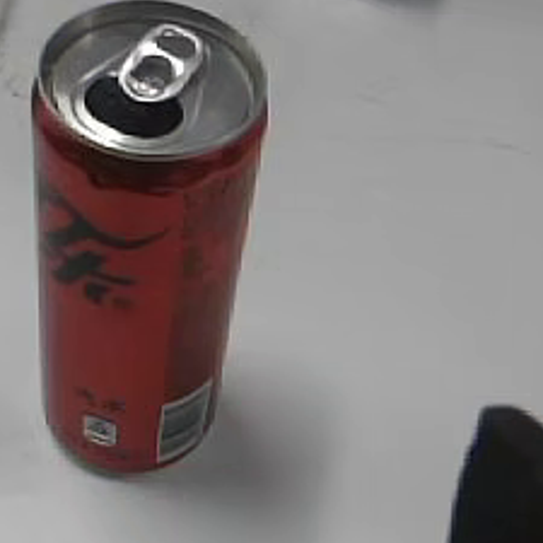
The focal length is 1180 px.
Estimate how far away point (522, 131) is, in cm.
46.8
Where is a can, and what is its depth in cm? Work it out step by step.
Pixel: (150, 90)
Edge pixels: (39, 236), (244, 236)
Span in pixels = 244 - 39 = 205 px
Actual span ≈ 4.9 cm
Depth = focal length × actual span / span in pixels = 1180 × 4.9 / 205 = 28.2 cm
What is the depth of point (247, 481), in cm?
36.2
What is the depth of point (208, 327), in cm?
30.8
